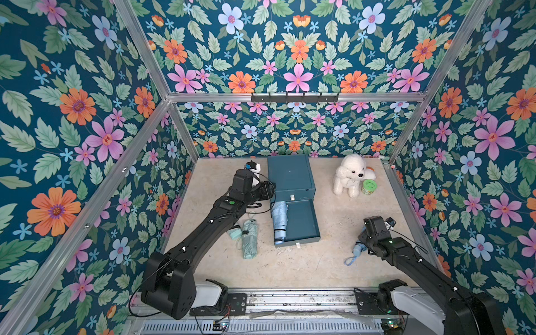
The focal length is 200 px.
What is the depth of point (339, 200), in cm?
104.1
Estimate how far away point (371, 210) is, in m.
1.001
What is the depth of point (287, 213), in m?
0.885
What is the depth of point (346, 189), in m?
1.056
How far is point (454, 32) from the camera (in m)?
0.768
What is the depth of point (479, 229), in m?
0.722
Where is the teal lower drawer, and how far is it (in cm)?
(302, 226), 87.7 cm
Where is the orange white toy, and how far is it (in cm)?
(370, 174), 109.3 cm
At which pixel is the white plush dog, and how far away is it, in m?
(348, 175), 0.961 m
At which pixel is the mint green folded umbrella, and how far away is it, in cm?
(249, 228), 88.8 cm
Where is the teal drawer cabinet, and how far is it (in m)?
(292, 176), 0.858 m
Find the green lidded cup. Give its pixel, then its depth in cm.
(368, 186), 104.0 cm
